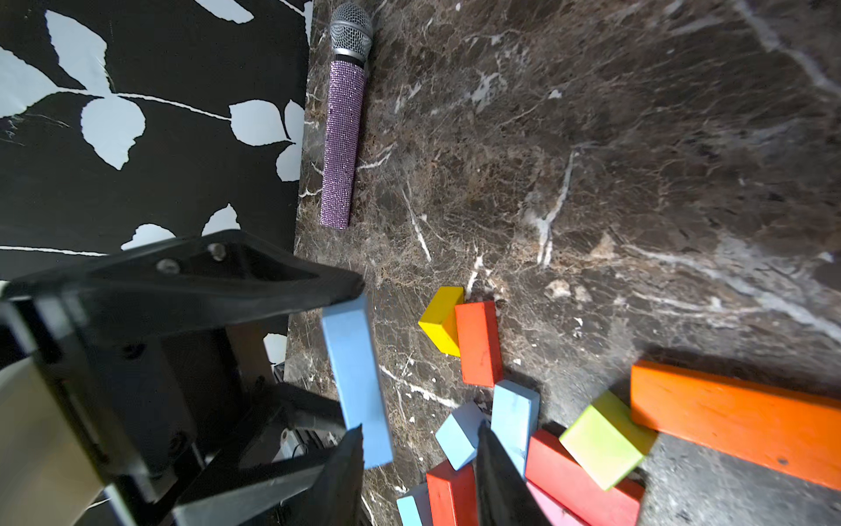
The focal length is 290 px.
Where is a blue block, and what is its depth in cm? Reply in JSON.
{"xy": [346, 325], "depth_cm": 9.6}
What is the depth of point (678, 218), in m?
0.15
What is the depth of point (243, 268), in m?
0.13
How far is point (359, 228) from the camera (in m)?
0.39
